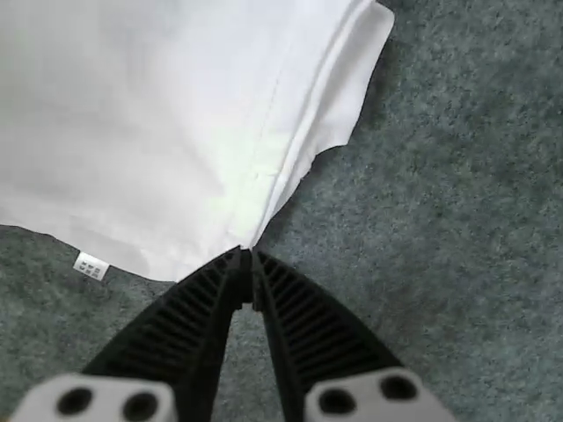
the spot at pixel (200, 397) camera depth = 8.8 centimetres.
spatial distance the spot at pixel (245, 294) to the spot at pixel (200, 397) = 4.3 centimetres.
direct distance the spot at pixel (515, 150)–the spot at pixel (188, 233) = 15.8 centimetres.
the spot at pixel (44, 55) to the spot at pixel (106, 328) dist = 13.8 centimetres.
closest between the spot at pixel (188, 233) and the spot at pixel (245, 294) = The spot at pixel (245, 294).
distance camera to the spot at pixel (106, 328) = 21.6 centimetres.
